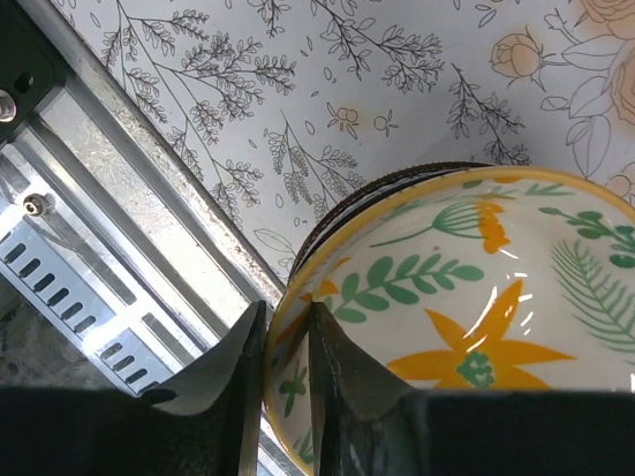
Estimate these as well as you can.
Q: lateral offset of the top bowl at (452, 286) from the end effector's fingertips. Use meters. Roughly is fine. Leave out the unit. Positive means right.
0.06

